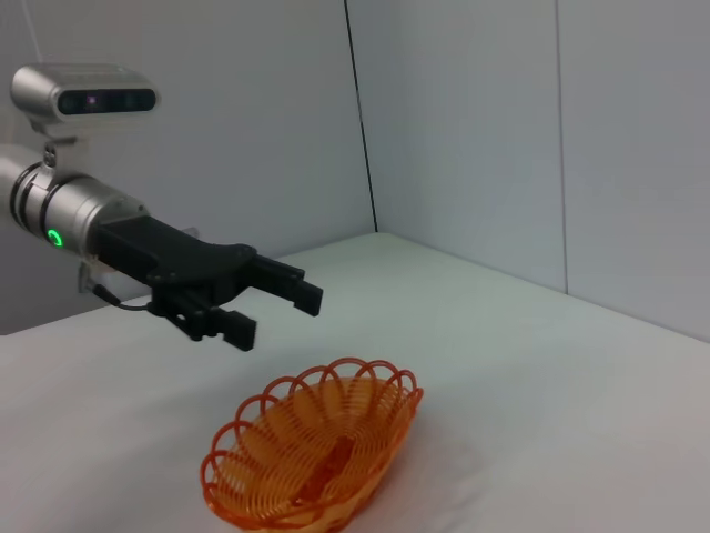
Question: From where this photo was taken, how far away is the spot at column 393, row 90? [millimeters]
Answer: Roughly 891 millimeters

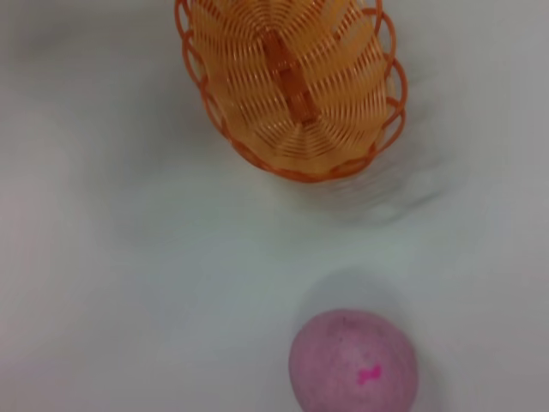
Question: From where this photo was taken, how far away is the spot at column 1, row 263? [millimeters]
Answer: Roughly 314 millimeters

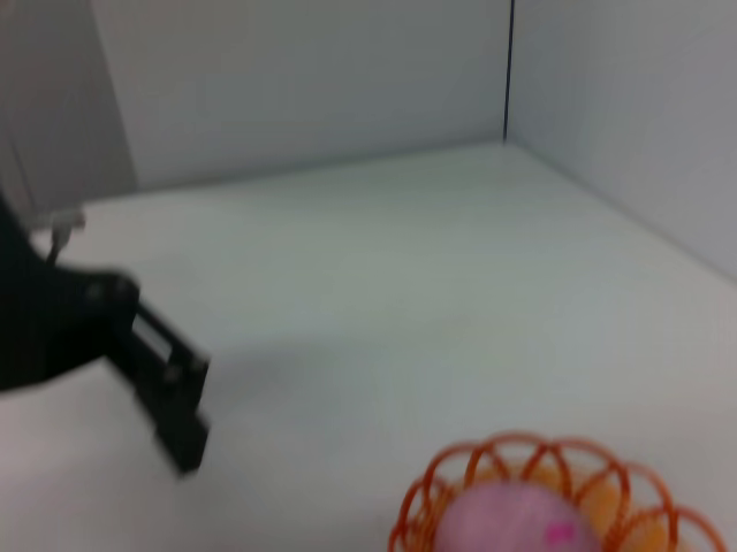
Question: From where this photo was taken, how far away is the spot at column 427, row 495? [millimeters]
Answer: Roughly 309 millimeters

